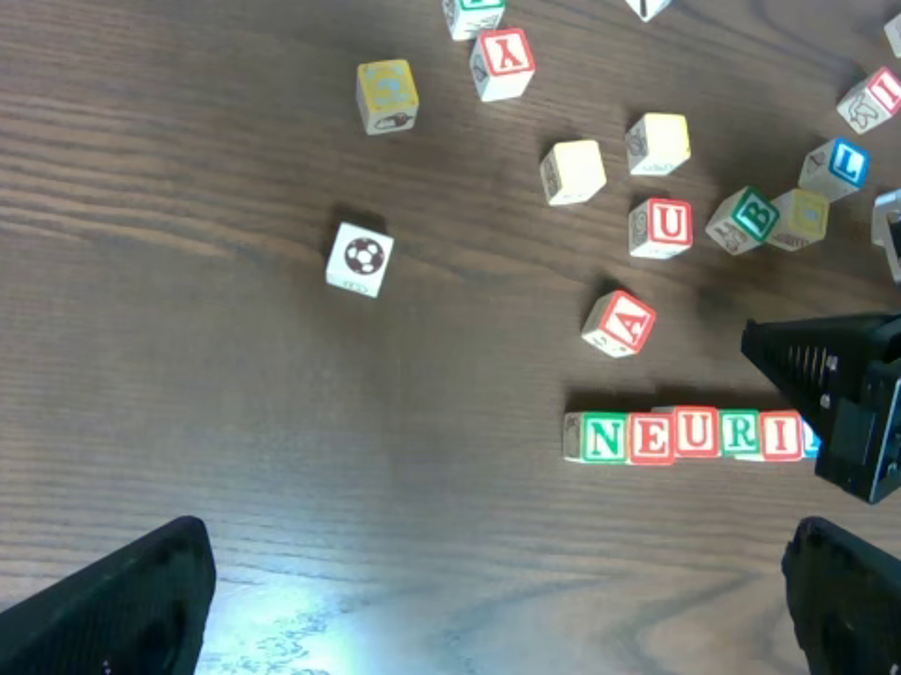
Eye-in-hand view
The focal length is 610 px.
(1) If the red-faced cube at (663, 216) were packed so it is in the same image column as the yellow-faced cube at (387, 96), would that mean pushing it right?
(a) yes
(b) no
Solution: (b)
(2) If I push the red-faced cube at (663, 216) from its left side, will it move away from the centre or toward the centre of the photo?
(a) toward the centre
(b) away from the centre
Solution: (b)
